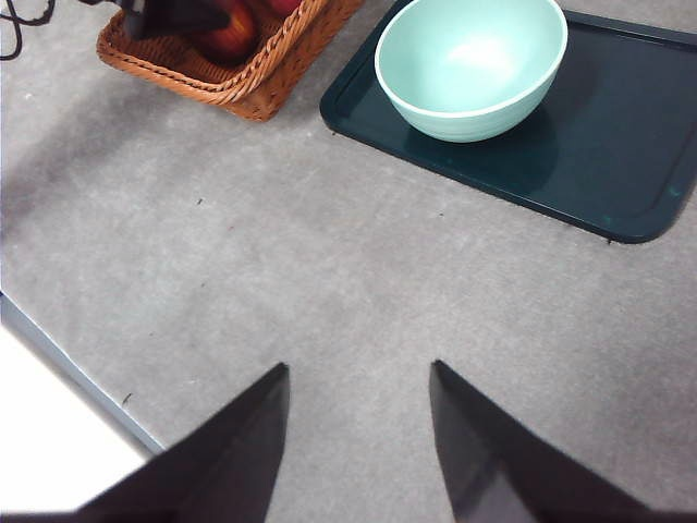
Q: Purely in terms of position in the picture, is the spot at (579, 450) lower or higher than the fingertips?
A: In the picture, the spot at (579, 450) appears lower than the fingertips.
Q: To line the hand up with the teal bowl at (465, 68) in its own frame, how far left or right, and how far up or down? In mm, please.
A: To center the teal bowl at (465, 68) on the tool axis, the gripper moves 82 millimetres right and 73 millimetres up.
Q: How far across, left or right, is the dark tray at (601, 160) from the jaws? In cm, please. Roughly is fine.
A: It's 16 centimetres right.
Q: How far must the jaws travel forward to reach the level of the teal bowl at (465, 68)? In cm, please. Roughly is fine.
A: Estimated 30 centimetres.
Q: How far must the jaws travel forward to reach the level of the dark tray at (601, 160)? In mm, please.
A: That'd be 213 millimetres.
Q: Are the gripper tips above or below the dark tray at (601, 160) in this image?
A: In the image, the gripper tips are below the dark tray at (601, 160).
